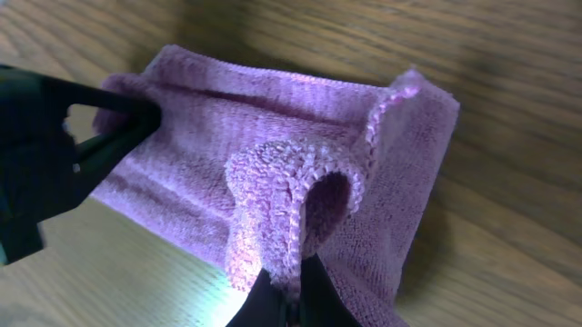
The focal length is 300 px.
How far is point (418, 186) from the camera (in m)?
0.148
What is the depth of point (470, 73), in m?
0.144
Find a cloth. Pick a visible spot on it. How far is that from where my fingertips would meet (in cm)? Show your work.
Where the fingertips would meet: pixel (287, 270), depth: about 9.5 cm
Cloth: pixel (282, 172), depth: about 8.6 cm
Ahead = object depth - fingertip depth = 8.6 - 9.5 = -0.9 cm
Right of the fingertips: about -0.2 cm
Down from the fingertips: about -3.2 cm
Total distance = sqrt(ahead^2 + right^2 + down^2) = sqrt((-0.9)^2 + (-0.2)^2 + (-3.2)^2) = 3.3 cm
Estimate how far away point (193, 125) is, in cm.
18.5
